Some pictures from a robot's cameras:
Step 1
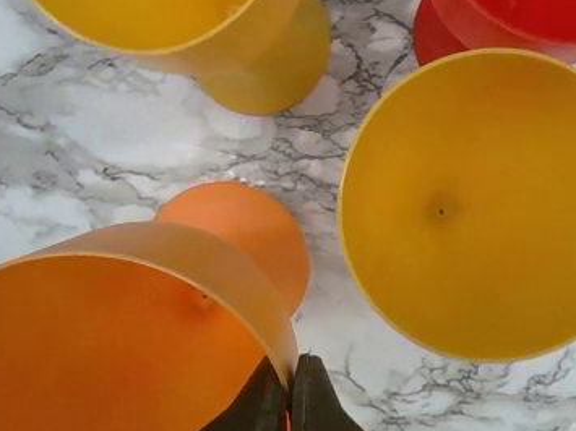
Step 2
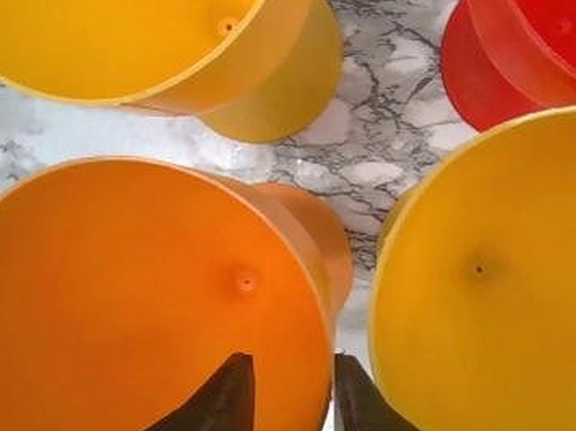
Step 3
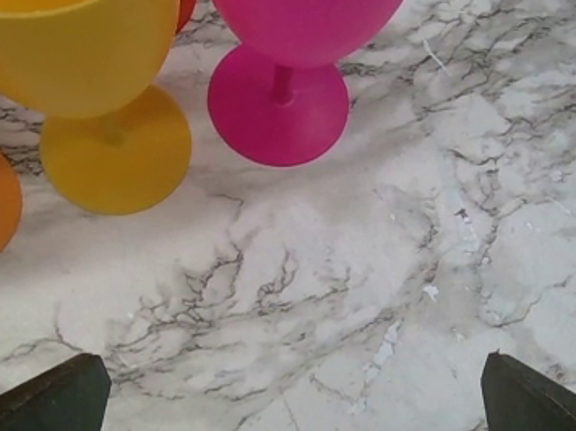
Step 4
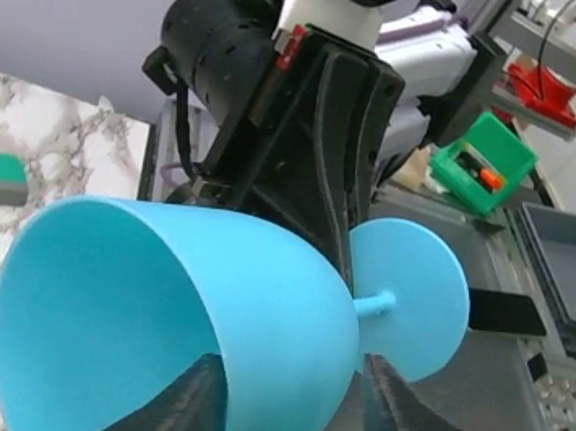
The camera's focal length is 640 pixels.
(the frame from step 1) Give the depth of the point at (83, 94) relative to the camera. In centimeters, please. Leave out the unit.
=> 35.5
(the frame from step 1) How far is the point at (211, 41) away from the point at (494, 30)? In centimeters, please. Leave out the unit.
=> 7.5
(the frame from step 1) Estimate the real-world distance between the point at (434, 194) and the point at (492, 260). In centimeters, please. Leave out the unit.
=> 4.5
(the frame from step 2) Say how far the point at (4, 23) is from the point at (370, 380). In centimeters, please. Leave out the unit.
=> 11.0
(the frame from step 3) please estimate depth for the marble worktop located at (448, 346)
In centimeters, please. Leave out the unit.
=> 31.9
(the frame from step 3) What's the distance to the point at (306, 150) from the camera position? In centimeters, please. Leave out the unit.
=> 34.2
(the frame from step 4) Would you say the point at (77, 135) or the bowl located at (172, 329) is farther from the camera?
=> point at (77, 135)
